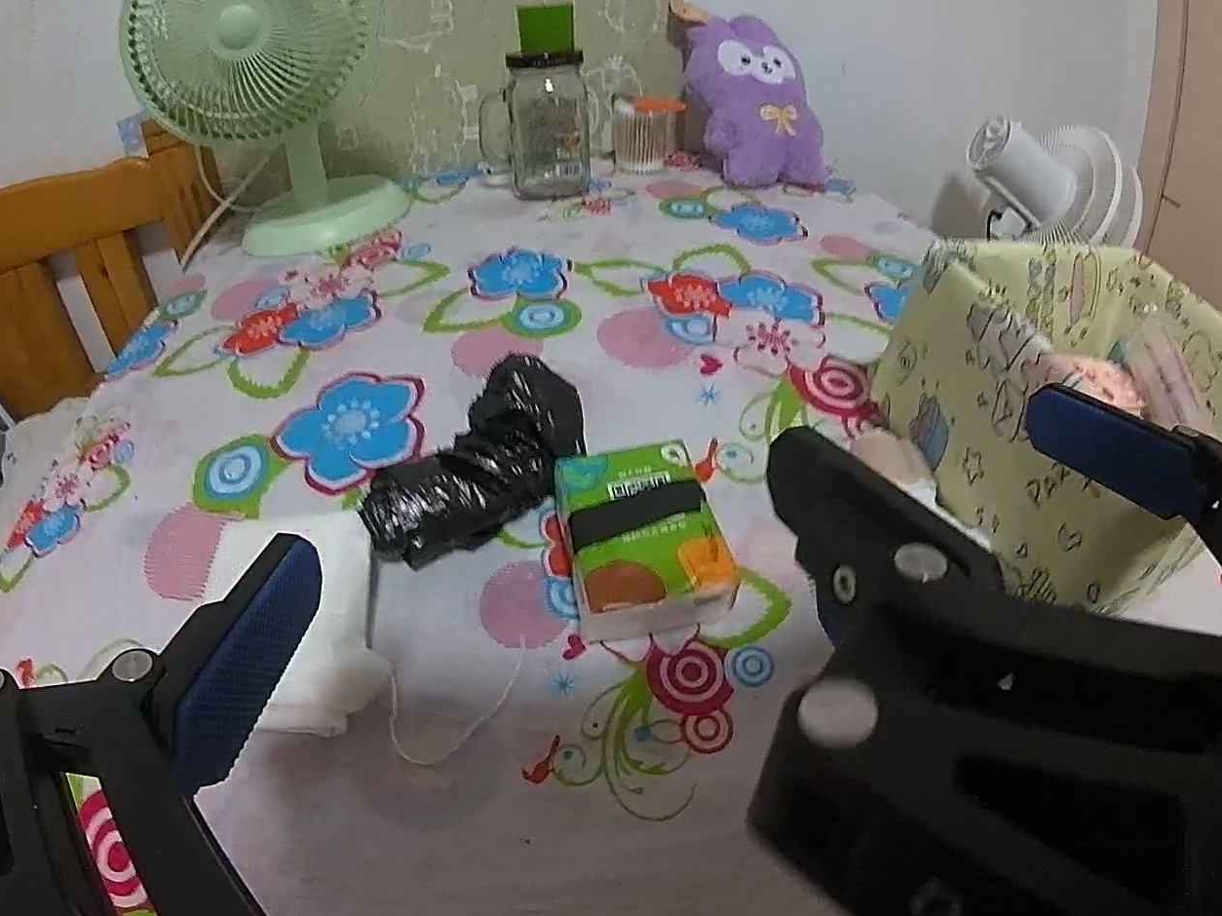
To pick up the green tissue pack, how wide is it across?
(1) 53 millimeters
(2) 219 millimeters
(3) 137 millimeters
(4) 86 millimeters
1
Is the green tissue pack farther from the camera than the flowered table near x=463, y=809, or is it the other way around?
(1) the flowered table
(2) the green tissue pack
2
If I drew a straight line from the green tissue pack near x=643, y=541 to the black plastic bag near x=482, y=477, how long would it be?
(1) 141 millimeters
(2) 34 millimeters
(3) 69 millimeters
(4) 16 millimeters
3
